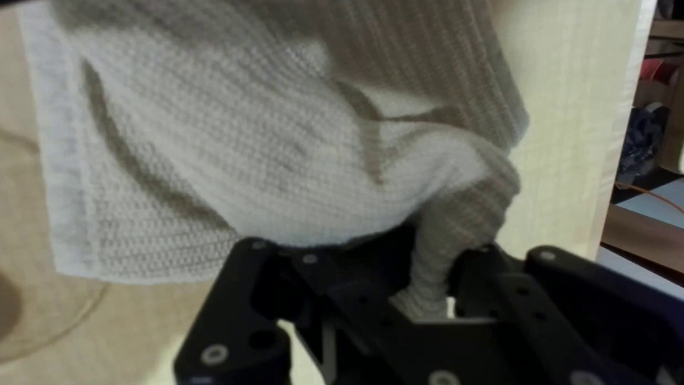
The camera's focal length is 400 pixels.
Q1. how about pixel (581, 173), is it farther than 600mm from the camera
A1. no

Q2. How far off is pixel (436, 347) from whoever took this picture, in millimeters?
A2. 77mm

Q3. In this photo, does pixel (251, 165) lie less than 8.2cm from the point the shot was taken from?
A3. no

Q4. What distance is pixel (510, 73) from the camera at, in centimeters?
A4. 19.9cm

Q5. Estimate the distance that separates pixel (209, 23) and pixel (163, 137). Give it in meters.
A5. 0.037m

